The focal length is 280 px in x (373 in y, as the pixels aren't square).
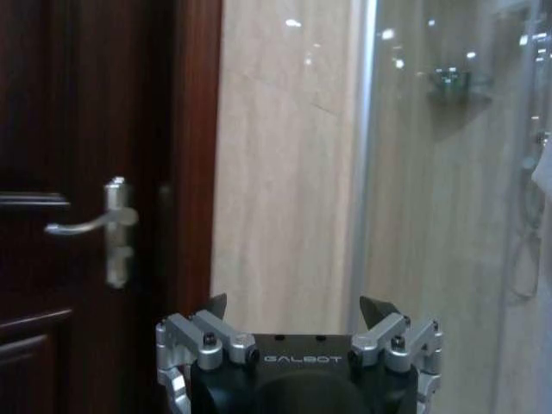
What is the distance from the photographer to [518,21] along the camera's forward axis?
0.680 metres

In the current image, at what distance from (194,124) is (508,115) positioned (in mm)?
723

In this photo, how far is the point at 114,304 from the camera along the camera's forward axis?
0.518 metres

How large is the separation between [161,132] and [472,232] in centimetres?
75.1

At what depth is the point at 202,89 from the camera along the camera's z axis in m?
0.488

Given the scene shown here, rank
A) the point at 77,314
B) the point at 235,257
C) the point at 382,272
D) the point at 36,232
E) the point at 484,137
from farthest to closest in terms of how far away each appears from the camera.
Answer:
the point at 382,272 → the point at 484,137 → the point at 235,257 → the point at 77,314 → the point at 36,232

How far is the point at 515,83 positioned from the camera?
64.8 centimetres

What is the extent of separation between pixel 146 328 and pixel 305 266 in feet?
1.348

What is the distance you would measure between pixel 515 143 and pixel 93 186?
0.900 meters

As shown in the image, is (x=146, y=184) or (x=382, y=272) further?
(x=382, y=272)

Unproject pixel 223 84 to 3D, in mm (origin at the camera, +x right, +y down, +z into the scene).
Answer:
(-112, -180, 541)

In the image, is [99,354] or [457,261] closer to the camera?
[99,354]

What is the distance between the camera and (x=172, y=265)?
0.491 meters

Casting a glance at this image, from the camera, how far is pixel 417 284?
0.793 metres

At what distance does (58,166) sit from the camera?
1.467ft

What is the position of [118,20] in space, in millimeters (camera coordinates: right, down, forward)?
(-287, -248, 488)

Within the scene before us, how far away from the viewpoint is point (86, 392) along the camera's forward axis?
0.500 metres

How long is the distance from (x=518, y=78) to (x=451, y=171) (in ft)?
0.661

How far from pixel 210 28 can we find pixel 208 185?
0.206m

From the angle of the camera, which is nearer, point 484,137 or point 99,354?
point 99,354

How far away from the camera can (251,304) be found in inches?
25.25

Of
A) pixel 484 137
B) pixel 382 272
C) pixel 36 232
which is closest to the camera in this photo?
pixel 36 232

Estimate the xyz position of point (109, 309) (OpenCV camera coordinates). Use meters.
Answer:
(-0.317, 0.139, 0.513)
